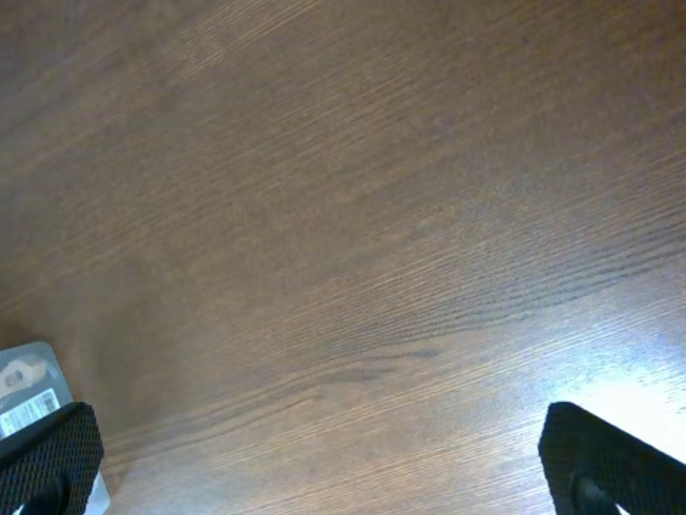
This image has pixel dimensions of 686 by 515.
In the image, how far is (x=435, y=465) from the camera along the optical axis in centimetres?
36.8

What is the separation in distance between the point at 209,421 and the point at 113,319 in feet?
0.392

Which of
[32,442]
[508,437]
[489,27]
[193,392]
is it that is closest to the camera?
[32,442]

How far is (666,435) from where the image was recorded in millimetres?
347

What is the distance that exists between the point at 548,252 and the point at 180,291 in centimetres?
28.6

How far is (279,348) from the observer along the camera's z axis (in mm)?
372

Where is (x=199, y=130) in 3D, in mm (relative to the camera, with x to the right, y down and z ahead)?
(-114, -101, 362)

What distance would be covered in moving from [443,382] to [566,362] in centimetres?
9.0

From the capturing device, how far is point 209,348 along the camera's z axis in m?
0.379

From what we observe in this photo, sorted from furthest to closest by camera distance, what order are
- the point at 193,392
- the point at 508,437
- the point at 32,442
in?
the point at 193,392 → the point at 508,437 → the point at 32,442

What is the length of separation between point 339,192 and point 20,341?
31.7 centimetres

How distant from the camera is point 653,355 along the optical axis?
34.2 cm

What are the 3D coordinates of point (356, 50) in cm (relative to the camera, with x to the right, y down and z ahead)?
(1.0, -15.3, 34.3)

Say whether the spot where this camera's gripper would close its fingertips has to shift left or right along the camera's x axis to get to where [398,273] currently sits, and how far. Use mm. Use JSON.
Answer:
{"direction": "right", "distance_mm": 47}

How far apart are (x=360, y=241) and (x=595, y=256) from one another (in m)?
0.167

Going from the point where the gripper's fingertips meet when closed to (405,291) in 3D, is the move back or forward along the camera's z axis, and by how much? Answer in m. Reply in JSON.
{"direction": "forward", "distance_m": 0.262}

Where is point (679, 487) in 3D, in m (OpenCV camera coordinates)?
(0.044, 0.030, 0.064)

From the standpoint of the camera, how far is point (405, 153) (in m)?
0.347

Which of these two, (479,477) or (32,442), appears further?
(479,477)

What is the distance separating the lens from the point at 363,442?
37.2 centimetres

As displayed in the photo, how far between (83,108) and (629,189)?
1.390ft

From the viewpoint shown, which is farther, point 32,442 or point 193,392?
point 193,392

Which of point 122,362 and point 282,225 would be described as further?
point 122,362

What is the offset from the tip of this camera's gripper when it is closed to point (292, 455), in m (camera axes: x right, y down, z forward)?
(-0.036, 0.129, 0.286)

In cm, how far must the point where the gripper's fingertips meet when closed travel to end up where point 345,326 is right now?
27.1

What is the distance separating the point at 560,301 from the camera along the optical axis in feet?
1.132

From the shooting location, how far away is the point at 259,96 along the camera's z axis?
0.354 metres
